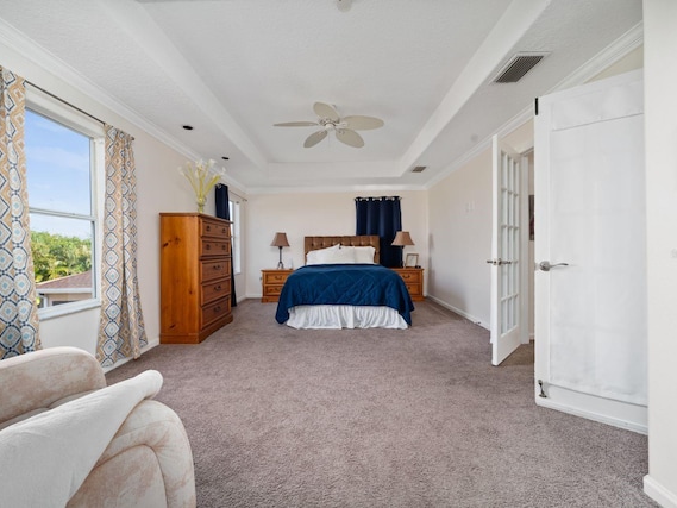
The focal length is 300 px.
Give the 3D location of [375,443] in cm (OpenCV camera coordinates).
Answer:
(19, 96, 152)

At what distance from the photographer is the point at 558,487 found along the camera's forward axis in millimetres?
1249

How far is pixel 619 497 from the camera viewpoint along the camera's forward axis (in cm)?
120

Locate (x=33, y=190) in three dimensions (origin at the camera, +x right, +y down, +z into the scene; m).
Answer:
(-2.07, -0.43, 2.02)

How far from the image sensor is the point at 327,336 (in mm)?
3405

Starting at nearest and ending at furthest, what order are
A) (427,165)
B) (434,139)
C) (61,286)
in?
(61,286) → (434,139) → (427,165)

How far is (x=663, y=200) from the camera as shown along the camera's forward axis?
1197 millimetres

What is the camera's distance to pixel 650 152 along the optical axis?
1244 millimetres

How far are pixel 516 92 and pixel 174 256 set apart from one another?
3.59m

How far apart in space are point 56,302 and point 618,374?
12.1 feet

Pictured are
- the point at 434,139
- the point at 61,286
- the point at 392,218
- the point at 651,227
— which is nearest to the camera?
the point at 651,227

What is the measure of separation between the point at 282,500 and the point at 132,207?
2667mm

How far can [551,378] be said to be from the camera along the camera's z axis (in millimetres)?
1876

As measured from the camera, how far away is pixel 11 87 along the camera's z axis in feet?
5.72

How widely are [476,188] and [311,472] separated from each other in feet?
12.2

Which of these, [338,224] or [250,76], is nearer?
[250,76]

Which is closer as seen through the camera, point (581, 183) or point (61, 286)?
point (581, 183)

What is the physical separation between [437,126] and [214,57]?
2.28 m

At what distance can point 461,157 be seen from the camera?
4.25 meters

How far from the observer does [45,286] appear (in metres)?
2.12

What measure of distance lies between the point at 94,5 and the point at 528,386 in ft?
11.5

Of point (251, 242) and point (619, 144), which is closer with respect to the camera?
point (619, 144)

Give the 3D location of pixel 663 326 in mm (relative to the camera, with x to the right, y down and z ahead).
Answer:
(1288, 288, 1205)
